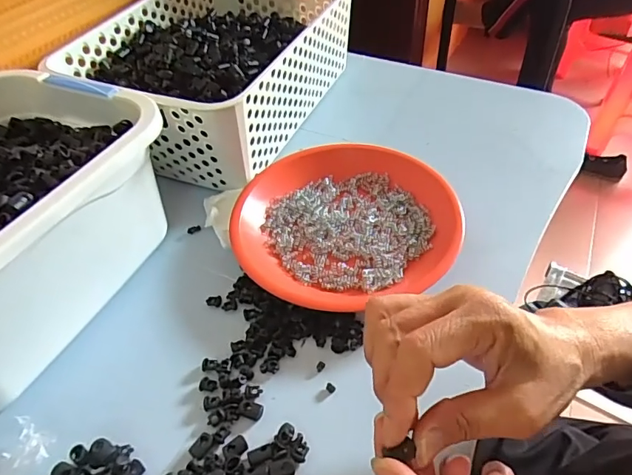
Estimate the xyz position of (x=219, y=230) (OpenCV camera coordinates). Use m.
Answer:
(-0.086, -0.007, 0.434)

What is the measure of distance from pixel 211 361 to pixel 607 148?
147.2 centimetres

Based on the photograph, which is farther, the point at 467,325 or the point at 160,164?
the point at 160,164

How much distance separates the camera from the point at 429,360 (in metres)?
0.218

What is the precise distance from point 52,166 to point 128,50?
209 mm

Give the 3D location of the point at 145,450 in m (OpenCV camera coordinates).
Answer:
(-0.106, 0.133, 0.309)

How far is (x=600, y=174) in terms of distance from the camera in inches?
54.61

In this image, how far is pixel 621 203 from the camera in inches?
54.62

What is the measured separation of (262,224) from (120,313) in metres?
0.136

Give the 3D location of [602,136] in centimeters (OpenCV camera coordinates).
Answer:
(88.6, -31.2, 140.3)

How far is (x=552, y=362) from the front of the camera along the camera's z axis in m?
0.236

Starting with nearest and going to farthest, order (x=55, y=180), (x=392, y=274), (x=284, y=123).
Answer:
1. (x=55, y=180)
2. (x=392, y=274)
3. (x=284, y=123)

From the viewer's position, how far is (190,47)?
1.545 feet

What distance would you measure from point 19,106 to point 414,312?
387mm

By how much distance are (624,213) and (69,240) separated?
155.8cm

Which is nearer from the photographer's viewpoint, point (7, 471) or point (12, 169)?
point (7, 471)

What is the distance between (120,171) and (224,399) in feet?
0.561

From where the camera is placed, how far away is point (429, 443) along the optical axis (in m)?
0.224

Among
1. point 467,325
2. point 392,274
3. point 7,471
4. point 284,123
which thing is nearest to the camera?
point 467,325

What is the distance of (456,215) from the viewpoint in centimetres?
40.1

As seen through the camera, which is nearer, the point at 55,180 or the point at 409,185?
the point at 55,180

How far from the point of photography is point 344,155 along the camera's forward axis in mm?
471

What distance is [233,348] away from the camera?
0.353 meters
